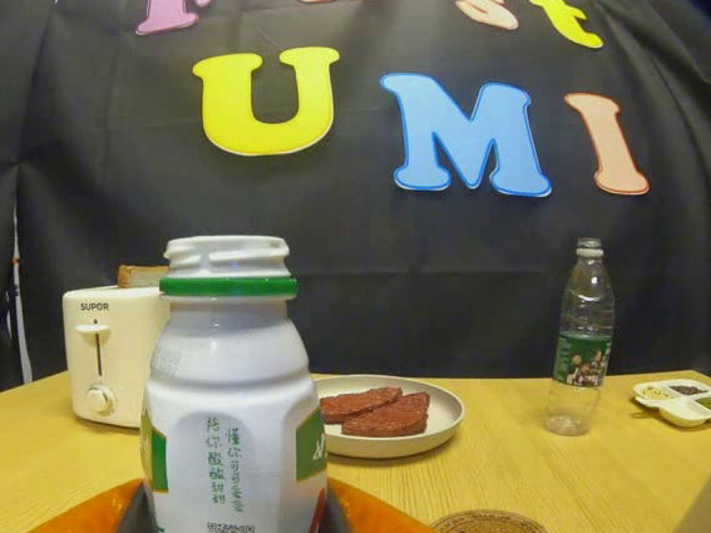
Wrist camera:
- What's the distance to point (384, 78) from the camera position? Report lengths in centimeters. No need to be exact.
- Around 75 cm
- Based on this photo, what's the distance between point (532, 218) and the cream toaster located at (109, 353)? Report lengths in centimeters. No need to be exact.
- Around 72 cm
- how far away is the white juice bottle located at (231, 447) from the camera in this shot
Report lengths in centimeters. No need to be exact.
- Around 8 cm
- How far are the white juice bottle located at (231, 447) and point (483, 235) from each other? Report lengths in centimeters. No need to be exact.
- Around 71 cm
